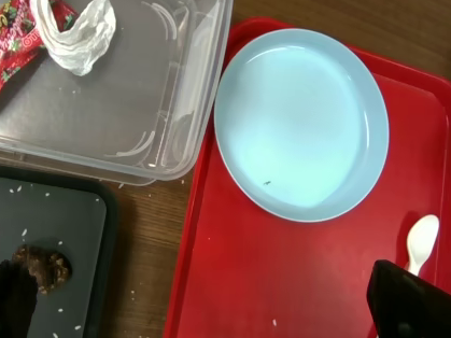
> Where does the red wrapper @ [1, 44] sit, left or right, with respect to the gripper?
Left.
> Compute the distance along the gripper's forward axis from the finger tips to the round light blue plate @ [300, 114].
26.1 centimetres.
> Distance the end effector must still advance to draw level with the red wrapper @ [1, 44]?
21.2 centimetres.
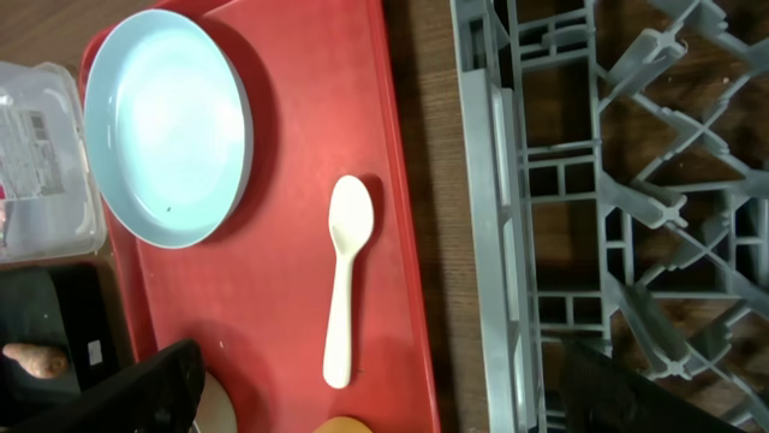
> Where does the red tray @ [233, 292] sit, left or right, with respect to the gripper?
Left.
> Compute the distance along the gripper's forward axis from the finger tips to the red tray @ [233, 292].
19.8 centimetres.
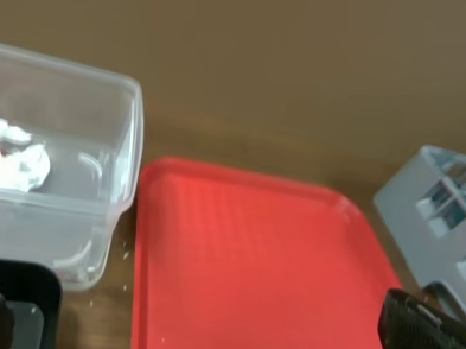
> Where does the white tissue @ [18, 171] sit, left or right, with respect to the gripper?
Left.
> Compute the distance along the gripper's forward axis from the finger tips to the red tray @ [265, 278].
23.3 centimetres.
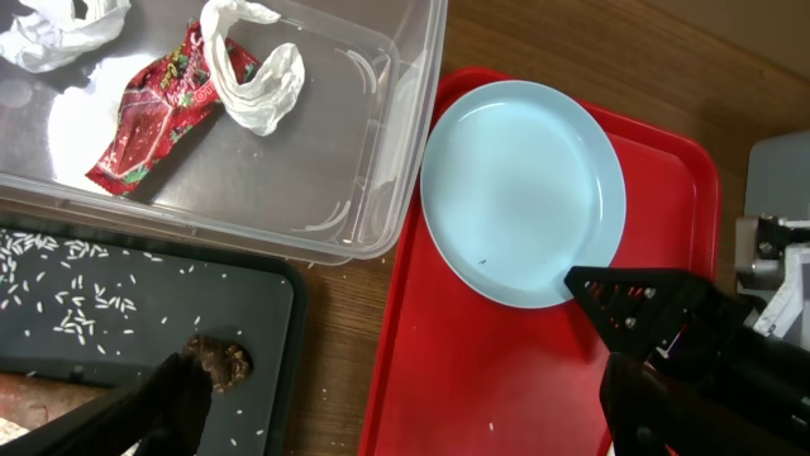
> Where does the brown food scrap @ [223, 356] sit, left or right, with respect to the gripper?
Left.
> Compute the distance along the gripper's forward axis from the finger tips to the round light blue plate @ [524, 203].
25.1 centimetres.
